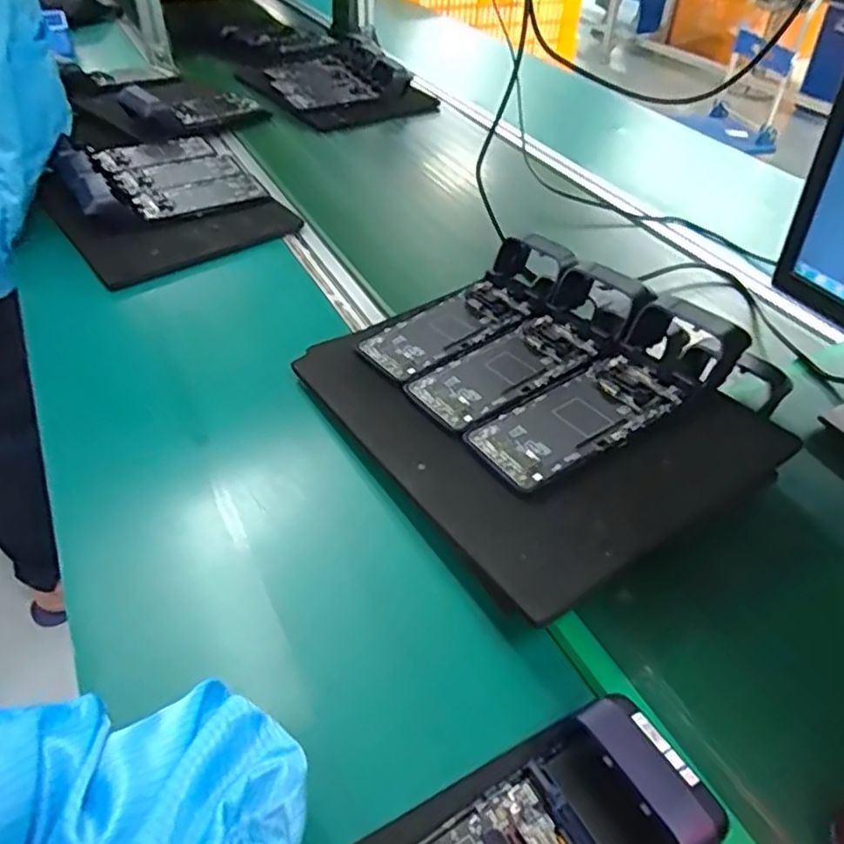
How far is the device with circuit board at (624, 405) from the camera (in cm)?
50.6
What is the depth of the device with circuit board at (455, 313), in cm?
61.1
